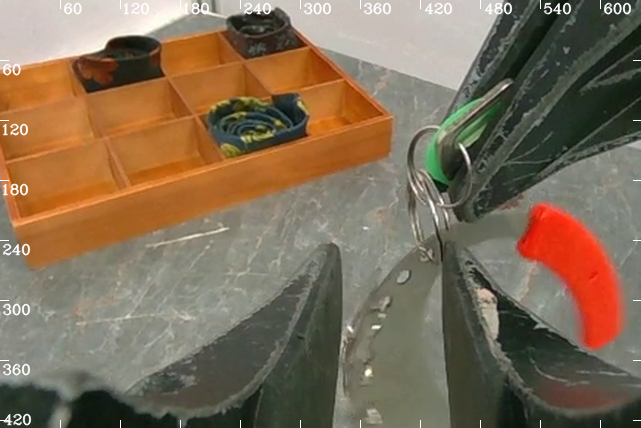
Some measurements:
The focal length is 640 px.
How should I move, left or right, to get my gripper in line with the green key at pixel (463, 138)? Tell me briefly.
Right, I think.

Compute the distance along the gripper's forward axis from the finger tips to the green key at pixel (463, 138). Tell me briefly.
About 1.0 centimetres along the axis.

